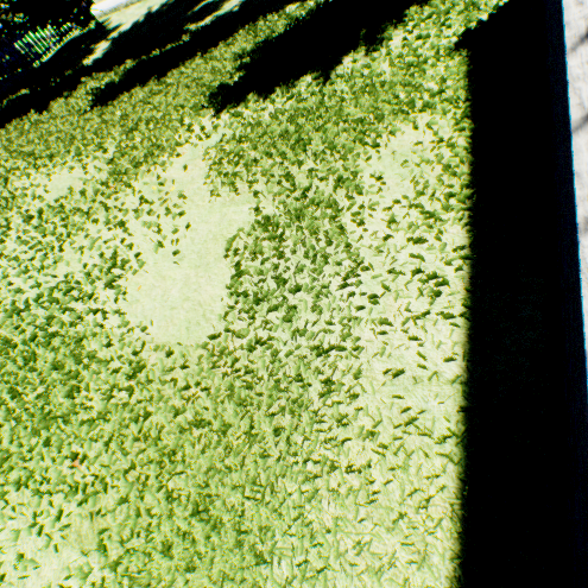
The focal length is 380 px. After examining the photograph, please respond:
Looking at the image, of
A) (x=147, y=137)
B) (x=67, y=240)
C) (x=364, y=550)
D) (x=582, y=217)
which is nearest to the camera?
(x=582, y=217)

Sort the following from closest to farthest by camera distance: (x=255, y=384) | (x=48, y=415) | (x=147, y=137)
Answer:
(x=255, y=384)
(x=48, y=415)
(x=147, y=137)

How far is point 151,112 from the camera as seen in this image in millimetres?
7970

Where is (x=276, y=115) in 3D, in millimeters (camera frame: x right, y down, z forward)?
(-280, -2861, 6065)

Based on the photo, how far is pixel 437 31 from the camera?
5571 mm

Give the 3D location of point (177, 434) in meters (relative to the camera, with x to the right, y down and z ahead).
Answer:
(-1.07, 1.28, 3.52)

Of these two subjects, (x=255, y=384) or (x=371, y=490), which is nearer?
(x=371, y=490)

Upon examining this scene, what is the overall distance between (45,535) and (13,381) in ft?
6.72

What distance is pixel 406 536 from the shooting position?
2.50m

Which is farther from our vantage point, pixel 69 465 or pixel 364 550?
pixel 69 465

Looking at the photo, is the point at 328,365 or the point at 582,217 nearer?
the point at 582,217

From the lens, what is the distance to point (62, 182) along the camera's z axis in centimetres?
765

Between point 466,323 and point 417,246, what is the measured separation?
0.93 meters

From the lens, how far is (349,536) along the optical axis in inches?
103

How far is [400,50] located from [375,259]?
4.12m

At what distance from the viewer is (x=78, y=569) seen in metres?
3.25

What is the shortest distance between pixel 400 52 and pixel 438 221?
354 cm

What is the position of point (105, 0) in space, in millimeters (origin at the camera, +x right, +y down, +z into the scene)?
(-8548, -13317, 17209)

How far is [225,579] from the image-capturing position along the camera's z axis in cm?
274

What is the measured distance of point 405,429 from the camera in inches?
109

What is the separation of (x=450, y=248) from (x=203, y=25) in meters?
11.8

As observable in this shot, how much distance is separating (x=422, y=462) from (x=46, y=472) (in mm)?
3701

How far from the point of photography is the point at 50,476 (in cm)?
385
